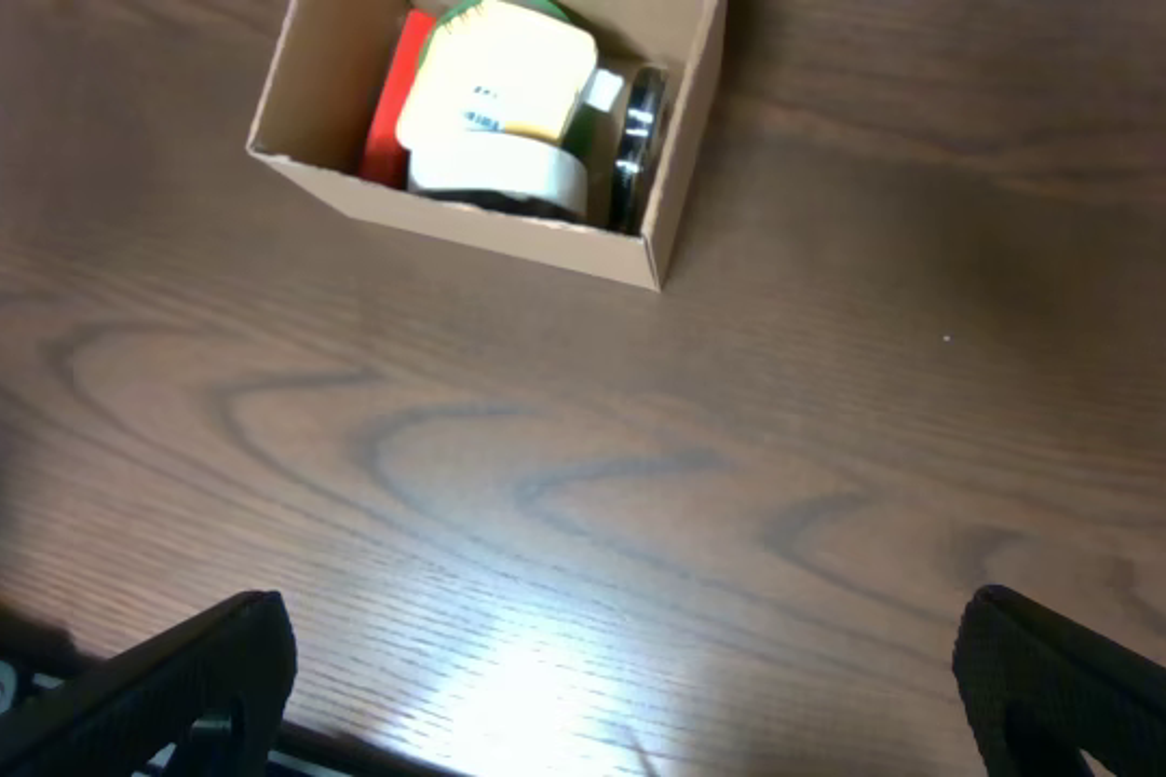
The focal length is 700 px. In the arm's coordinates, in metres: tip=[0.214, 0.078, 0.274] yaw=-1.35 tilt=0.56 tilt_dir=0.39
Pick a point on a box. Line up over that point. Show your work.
Box: at (335, 44)
Going straight down, the gripper lands at: (677, 516)
Gap right in the image: about -0.167 m
Gap up in the image: about 0.233 m
Image right, in the arm's axes = (cos(yaw), sin(yaw)) = (cos(-1.35), sin(-1.35)) = (0.219, -0.976)
Image up, in the arm's axes = (-sin(yaw), cos(yaw)) = (0.976, 0.219)
Move = gap right * image right + gap up * image up = -0.167 * (0.219, -0.976) + 0.233 * (0.976, 0.219) = (0.191, 0.214) m
Goal = tip + move = (0.214, 0.078) + (0.191, 0.214) = (0.405, 0.292) m
Distance to move = sqrt(0.191^2 + 0.214^2) = 0.287 m
Lined up before moving (within 0.02 m)? 0.287 >= 0.02, so no
